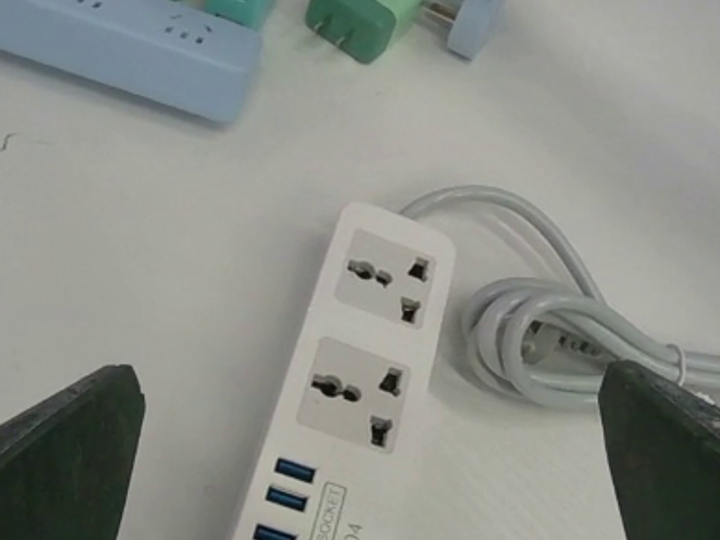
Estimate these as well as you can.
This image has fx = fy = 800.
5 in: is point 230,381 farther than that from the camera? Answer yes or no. Yes
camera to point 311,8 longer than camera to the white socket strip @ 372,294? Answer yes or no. Yes
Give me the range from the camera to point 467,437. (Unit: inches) About 12.0 in.
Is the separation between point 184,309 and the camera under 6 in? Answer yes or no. No
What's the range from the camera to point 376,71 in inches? 15.6 in, roughly.
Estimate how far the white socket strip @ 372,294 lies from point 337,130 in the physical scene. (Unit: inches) ~4.3 in
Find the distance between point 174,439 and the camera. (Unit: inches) Around 10.8 in.
